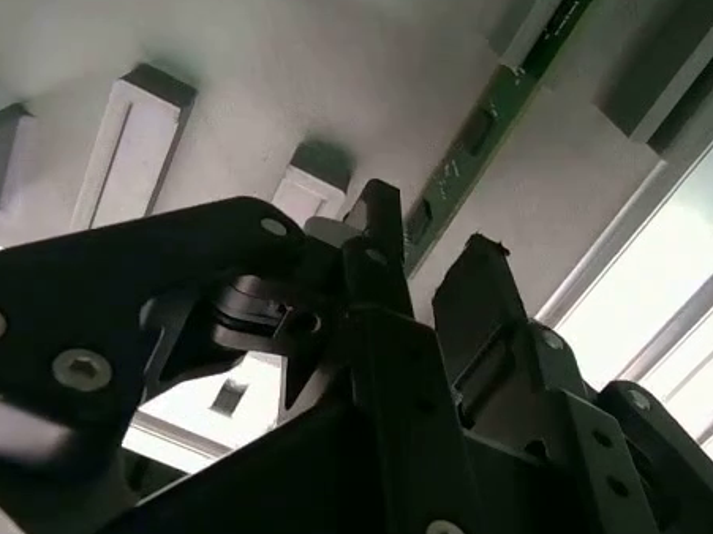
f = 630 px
The depth of the surface at 114,364 is 0.07 meters.
In this photo, of the surface at 11,214 and the surface at 182,419, the one closer to the camera is the surface at 11,214.
The range from the camera to the surface at 473,48 is 0.16 meters.
The surface at 452,209 and the surface at 101,411 differ in depth, and the closer of them is the surface at 101,411.
The camera is separated from the surface at 211,37 by 0.16 meters.
The surface at 114,364 and the surface at 11,214 sit about 0.14 meters from each other.
